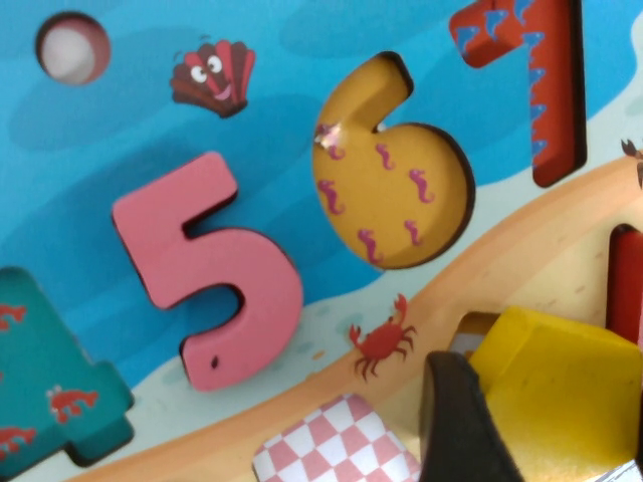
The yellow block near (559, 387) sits 11.1 cm from the camera.
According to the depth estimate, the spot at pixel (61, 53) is 10.5 cm from the camera.
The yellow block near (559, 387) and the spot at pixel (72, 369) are 8.8 cm apart.
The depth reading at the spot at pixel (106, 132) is 10.6 cm.
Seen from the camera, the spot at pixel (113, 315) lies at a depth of 10.8 cm.
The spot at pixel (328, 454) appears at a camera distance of 12.3 cm.
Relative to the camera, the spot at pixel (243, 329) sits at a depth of 10.7 cm.
